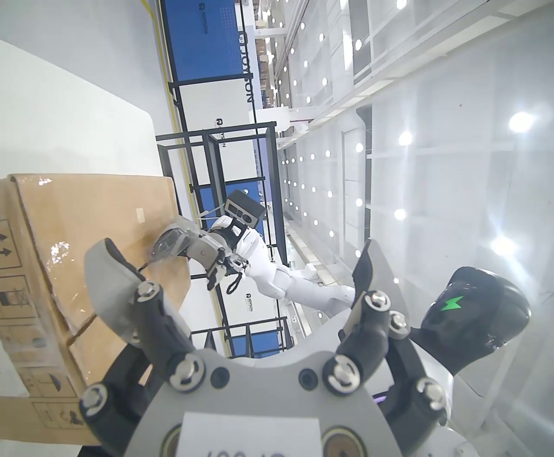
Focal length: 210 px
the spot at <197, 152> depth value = 9 ft
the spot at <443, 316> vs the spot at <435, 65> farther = the spot at <435, 65>
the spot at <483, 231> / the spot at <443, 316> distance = 15 ft
